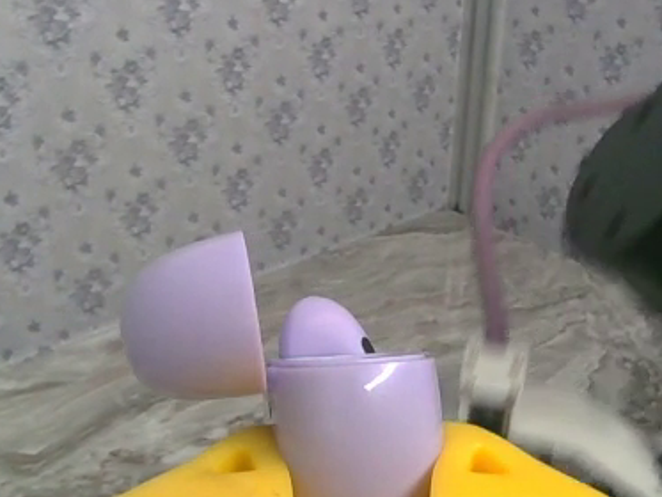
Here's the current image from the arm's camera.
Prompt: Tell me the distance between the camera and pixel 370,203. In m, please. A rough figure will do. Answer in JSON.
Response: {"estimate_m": 0.91}

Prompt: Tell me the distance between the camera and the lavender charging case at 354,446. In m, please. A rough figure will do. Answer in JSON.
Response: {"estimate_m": 0.08}

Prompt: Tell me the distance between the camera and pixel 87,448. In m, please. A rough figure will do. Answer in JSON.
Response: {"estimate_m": 0.54}

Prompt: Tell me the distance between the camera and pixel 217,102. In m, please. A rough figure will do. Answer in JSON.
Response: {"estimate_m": 0.71}

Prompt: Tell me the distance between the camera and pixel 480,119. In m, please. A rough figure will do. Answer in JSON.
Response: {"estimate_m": 0.95}

